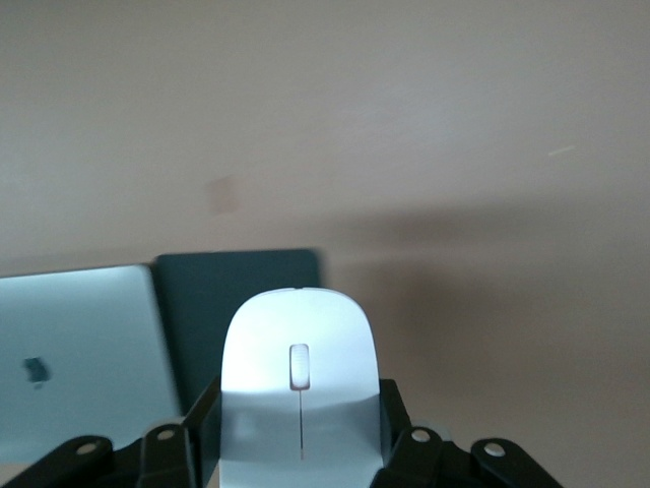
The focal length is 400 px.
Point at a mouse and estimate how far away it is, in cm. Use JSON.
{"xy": [301, 422], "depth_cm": 15.3}
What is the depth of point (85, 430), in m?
0.418
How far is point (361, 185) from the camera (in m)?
0.309
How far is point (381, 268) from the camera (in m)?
0.321
